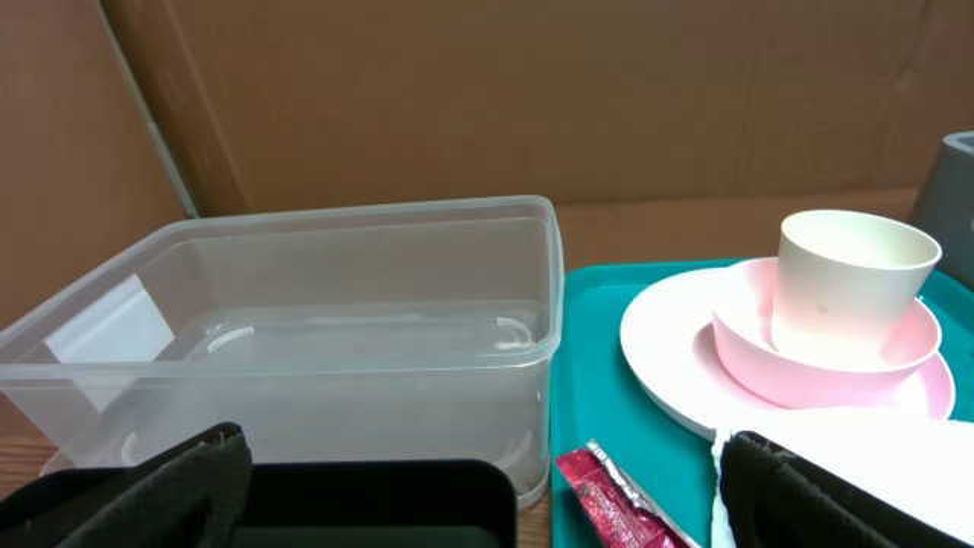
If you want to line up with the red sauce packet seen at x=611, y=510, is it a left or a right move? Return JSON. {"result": "right"}
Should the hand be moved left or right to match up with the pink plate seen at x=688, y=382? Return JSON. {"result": "right"}
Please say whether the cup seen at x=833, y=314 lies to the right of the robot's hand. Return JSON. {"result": true}
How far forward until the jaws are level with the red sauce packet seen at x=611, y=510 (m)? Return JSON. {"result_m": 0.086}
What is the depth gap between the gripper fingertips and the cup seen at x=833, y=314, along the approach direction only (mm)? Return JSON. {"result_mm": 172}
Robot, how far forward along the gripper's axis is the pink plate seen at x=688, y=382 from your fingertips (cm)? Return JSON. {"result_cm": 18.6}
